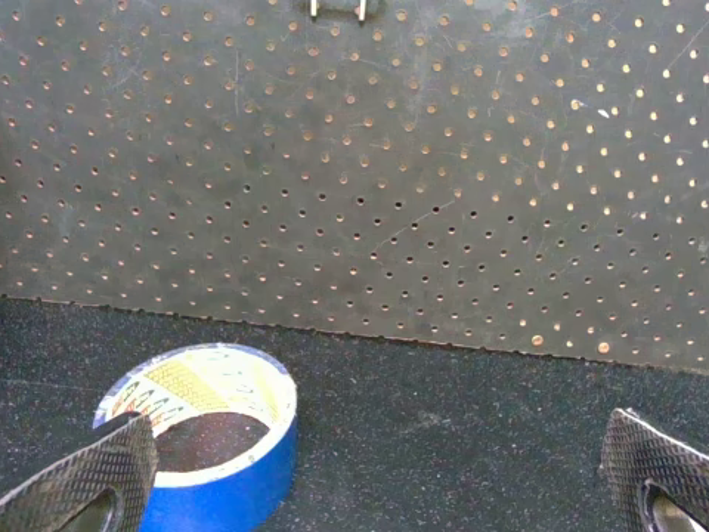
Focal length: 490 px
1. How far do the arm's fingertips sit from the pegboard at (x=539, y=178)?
26.9 cm
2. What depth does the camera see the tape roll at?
26.8 cm
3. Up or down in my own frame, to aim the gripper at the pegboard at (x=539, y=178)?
down
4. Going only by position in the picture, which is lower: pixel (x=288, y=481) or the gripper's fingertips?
pixel (x=288, y=481)
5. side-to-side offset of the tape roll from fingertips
left: 9.7 cm
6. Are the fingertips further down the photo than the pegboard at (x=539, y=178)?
yes
